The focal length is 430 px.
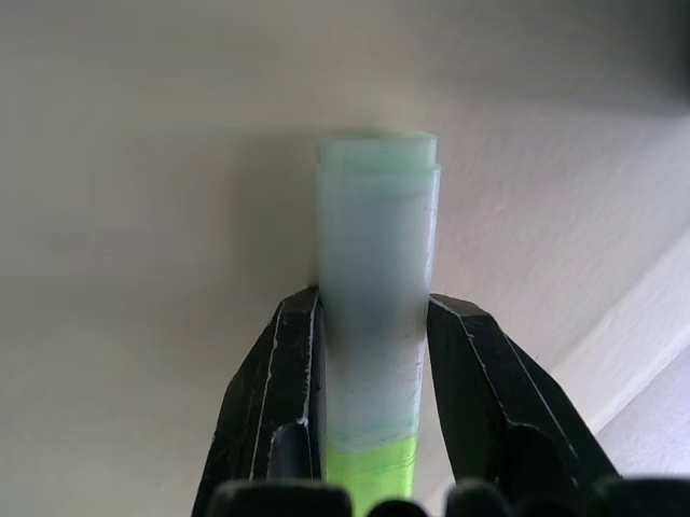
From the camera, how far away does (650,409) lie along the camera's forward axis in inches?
5.81

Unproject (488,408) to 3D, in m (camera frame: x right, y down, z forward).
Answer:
(0.023, 0.023, 0.065)

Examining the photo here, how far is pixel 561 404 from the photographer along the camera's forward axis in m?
0.062

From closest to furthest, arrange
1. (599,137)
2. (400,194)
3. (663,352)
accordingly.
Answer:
(400,194), (599,137), (663,352)

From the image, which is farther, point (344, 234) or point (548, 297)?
point (548, 297)

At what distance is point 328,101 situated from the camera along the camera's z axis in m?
0.087

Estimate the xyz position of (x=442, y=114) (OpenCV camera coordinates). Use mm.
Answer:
(22, -31, 93)

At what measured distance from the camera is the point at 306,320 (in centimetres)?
8.0

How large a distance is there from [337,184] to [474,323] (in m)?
0.036

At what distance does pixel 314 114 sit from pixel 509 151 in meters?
0.047

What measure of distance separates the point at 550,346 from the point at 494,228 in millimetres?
46

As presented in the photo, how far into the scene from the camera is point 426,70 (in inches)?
3.46

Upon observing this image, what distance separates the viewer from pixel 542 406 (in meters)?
0.061

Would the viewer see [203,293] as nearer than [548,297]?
Yes

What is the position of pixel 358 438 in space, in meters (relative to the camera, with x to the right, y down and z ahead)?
(0.004, 0.045, 0.105)

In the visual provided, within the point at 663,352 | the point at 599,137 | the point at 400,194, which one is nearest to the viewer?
the point at 400,194

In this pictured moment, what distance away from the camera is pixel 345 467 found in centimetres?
10.8

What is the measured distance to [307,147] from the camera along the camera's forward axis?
91mm

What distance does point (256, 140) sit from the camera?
0.087 meters

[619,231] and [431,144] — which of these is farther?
[619,231]

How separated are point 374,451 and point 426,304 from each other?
0.139 ft

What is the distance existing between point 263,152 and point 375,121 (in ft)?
0.081
